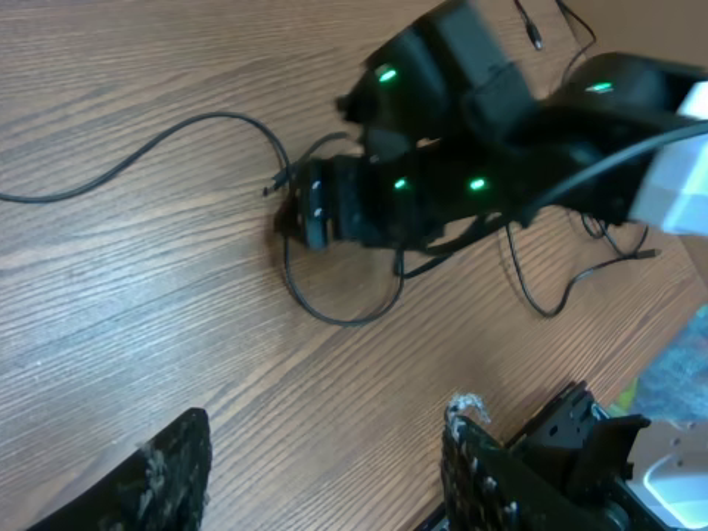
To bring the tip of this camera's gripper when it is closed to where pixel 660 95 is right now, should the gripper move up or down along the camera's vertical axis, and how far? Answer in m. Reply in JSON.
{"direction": "up", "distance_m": 0.116}

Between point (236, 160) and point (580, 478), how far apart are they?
16.06 inches

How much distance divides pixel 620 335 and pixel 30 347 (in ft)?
2.291

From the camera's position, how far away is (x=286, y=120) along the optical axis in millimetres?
500

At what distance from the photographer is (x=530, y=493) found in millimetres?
64

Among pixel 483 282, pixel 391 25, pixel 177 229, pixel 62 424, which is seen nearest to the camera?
pixel 62 424

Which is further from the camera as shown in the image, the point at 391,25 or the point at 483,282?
the point at 391,25

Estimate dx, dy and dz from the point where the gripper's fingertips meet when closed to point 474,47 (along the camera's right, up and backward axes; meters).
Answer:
(0.070, 0.152, -0.166)

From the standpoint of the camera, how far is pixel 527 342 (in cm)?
58.7

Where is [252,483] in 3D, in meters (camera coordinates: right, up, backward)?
(-0.084, -0.179, -0.390)

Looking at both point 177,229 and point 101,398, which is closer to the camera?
point 101,398

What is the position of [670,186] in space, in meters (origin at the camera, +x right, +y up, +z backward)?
(0.144, 0.036, -0.222)

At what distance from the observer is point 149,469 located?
0.218 feet

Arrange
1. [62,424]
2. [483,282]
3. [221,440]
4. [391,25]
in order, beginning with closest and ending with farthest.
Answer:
[62,424], [221,440], [483,282], [391,25]

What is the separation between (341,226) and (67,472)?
10.35 inches

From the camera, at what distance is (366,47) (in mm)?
586

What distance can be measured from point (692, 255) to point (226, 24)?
2.681 feet

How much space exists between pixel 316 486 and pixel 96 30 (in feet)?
1.493

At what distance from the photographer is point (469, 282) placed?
566 millimetres

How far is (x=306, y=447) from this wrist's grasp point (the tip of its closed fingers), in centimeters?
35.1

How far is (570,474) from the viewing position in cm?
40.2

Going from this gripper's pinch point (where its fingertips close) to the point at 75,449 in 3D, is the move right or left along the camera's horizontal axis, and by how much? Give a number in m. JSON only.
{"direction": "left", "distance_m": 0.197}

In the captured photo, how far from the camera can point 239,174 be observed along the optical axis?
1.501 feet

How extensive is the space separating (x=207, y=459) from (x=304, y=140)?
0.446 metres

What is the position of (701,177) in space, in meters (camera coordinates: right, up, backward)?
(0.152, 0.039, -0.215)

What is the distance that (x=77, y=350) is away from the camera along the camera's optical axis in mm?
352
